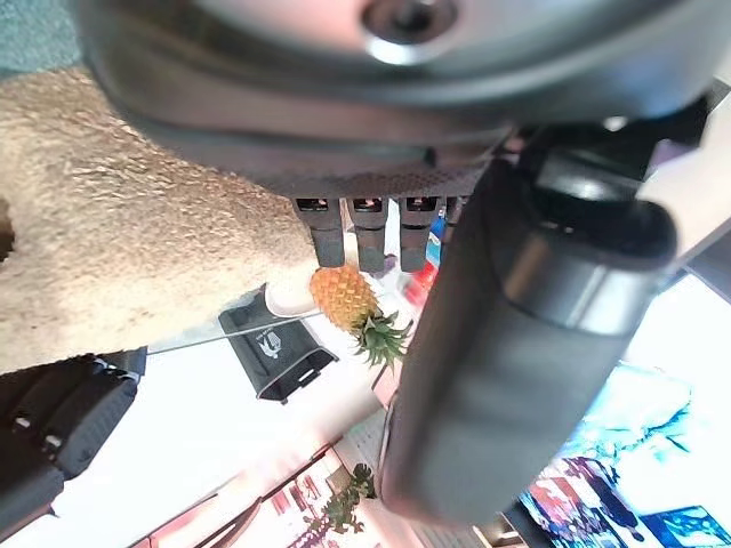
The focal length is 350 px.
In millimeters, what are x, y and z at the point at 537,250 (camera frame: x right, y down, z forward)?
(23, -6, 51)

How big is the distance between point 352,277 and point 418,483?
50.9 cm

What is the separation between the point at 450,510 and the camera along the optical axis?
84 mm

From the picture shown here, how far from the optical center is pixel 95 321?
136mm

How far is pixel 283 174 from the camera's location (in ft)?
0.242

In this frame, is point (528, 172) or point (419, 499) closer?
point (528, 172)

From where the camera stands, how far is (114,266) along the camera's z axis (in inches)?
5.03

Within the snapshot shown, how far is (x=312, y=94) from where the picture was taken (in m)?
0.051

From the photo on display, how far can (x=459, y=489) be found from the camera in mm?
78

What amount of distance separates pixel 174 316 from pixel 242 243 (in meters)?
0.045

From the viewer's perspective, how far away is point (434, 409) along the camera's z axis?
0.227 ft

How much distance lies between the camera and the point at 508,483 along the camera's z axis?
0.075 meters

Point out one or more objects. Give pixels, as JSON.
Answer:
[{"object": "cloth", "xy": [115, 251]}]

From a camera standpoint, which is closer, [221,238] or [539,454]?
[539,454]

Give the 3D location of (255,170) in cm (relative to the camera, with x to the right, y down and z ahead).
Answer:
(-2.7, -2.4, 7.2)

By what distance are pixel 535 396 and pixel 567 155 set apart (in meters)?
0.040

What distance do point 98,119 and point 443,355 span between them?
0.146 meters

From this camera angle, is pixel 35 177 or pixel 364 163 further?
pixel 35 177
